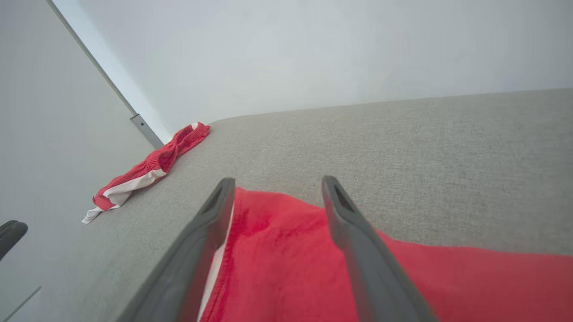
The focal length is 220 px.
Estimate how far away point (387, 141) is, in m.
0.237
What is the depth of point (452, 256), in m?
0.129
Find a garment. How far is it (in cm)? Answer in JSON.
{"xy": [154, 168], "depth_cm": 36.4}
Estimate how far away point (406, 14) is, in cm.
36.8
